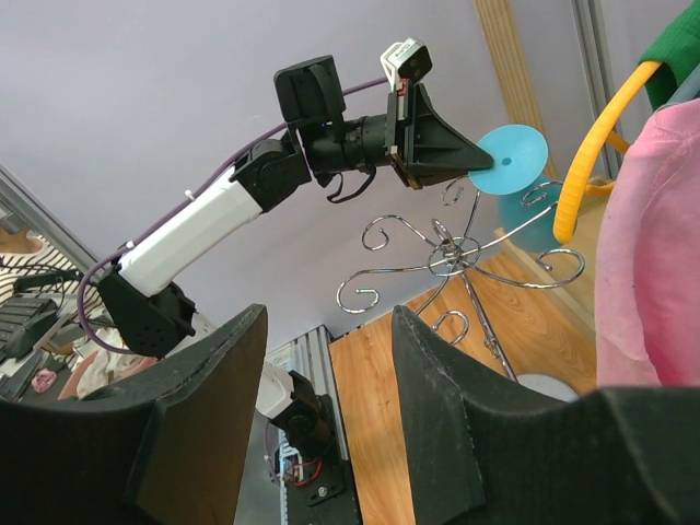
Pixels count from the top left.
The pink garment at pixel (x=648, y=265): how far in front of the fingers, along the direction the hand points in centimeters? Answer in a sentence. Only counting the approach direction, the pink garment at pixel (x=648, y=265) is forward of the fingertip plane by 8.9 centimetres.
left or right of the jaws: the pink garment at pixel (x=648, y=265)
Answer in a sentence. In the photo, the pink garment at pixel (x=648, y=265) is found to the right of the gripper.
